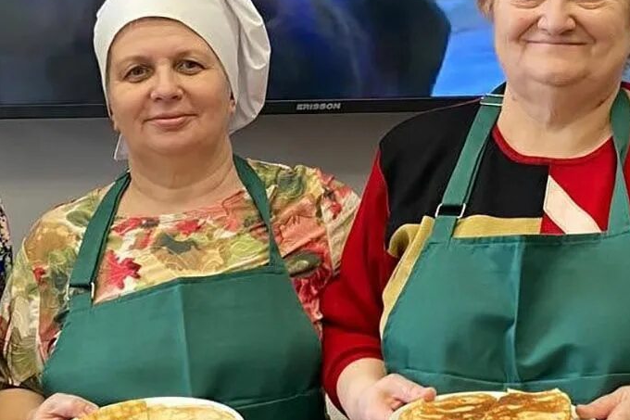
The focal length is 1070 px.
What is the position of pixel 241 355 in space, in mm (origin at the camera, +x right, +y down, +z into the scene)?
(-109, 218, 1635)

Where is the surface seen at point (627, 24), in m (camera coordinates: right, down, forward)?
(0.47, -0.28, 1.57)

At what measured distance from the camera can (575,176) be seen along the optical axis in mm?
1574

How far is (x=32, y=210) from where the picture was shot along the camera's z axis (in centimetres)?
272

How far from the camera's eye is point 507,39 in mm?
1569

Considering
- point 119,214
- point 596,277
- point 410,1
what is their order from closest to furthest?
point 596,277
point 119,214
point 410,1

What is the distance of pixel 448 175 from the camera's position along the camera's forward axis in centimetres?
166

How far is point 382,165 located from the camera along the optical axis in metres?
1.73

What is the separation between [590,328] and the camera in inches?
57.6

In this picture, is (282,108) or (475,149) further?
(282,108)

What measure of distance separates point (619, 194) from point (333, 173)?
3.86ft

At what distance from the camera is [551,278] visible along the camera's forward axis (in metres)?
1.50

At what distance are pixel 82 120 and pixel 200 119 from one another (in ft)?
3.49

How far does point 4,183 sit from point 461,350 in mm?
1564

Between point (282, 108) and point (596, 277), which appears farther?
point (282, 108)

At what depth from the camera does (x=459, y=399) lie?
4.66 feet

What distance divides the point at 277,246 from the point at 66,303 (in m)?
0.34

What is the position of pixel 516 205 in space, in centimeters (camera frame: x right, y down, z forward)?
(30, -1, 158)

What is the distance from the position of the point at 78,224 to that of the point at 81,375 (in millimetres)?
260

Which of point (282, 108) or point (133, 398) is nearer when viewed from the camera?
point (133, 398)

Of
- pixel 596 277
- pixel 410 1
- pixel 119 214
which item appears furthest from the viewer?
pixel 410 1

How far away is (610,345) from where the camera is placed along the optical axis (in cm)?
145

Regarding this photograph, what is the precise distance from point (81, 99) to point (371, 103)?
667mm
